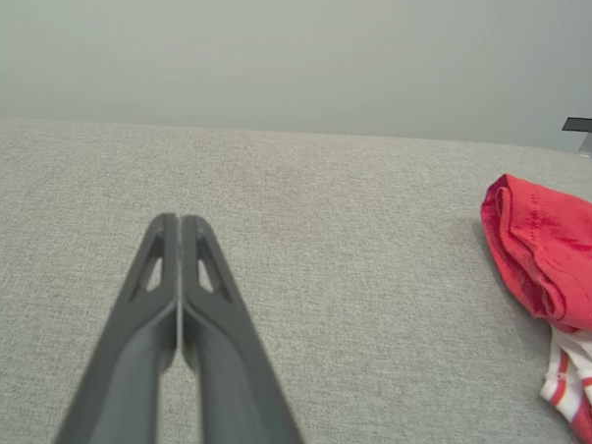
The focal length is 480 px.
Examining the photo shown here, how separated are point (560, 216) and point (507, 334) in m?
0.089

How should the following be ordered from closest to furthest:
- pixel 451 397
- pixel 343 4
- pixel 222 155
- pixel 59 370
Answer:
pixel 59 370 < pixel 451 397 < pixel 222 155 < pixel 343 4

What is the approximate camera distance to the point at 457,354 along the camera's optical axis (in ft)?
0.923

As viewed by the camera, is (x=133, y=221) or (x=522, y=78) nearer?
(x=133, y=221)

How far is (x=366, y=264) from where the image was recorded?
0.322 m

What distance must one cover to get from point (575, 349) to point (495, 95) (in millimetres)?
513

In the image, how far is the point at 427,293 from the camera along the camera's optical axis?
1.024ft

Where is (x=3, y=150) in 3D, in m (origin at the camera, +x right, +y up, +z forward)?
(-0.248, 0.060, 0.366)

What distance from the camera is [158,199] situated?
339mm

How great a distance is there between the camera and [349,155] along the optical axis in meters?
0.449

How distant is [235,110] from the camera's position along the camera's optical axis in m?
0.704

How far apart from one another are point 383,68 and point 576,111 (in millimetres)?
269

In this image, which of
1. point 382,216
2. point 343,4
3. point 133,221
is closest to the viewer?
point 133,221

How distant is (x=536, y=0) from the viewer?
64.7cm

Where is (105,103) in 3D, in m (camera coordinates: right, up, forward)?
(-0.282, 0.178, 0.679)

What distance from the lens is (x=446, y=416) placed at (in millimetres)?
252

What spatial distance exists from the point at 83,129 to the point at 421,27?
45.0cm

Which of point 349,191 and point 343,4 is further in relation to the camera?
point 343,4

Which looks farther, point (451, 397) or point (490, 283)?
point (490, 283)

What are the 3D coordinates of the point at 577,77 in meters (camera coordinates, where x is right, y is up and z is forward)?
(0.356, 0.190, 0.717)

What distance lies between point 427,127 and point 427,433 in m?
0.568

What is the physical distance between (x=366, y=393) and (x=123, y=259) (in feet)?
0.495

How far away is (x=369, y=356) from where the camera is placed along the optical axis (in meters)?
0.267
